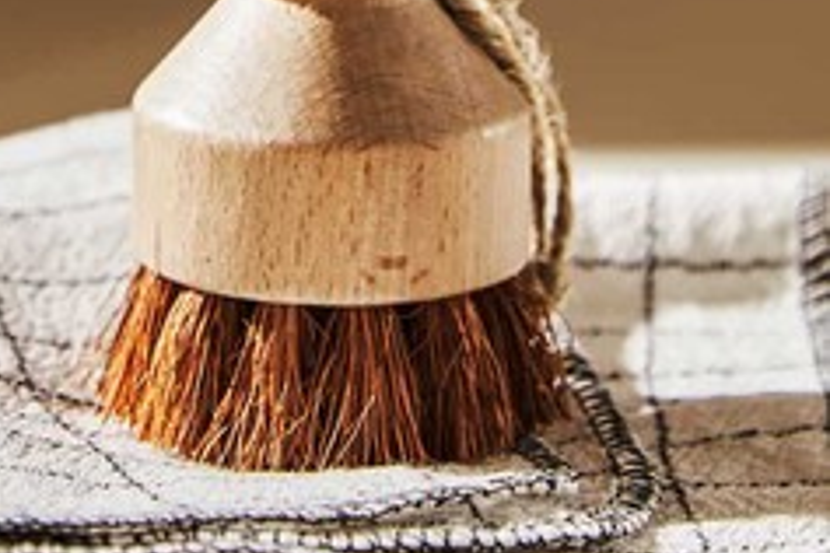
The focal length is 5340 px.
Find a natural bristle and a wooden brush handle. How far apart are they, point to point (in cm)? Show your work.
Natural bristle: pixel (334, 376), depth ≈ 73.7 cm
Wooden brush handle: pixel (330, 43), depth ≈ 73.8 cm
Gap in the image plane ≈ 4.6 cm
Depth gap = 73.8 − 73.7 = 0.1 cm
Total distance = √(gap in the image plane² + depth gap²) = √(4.6² + 0.1²) = 4.6 cm
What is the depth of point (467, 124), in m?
0.74
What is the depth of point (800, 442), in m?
0.76
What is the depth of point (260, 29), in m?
0.74
